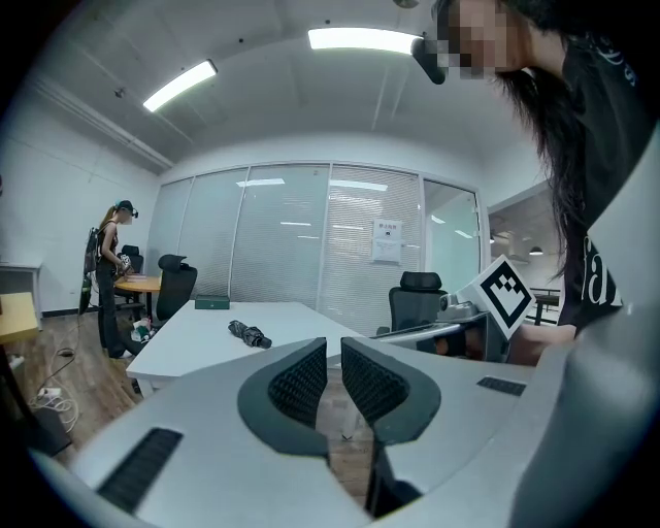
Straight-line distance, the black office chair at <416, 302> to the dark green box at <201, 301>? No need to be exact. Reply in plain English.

Straight-line distance, the black office chair at <416, 302> to the dark green box at <201, 301>: 160 centimetres.

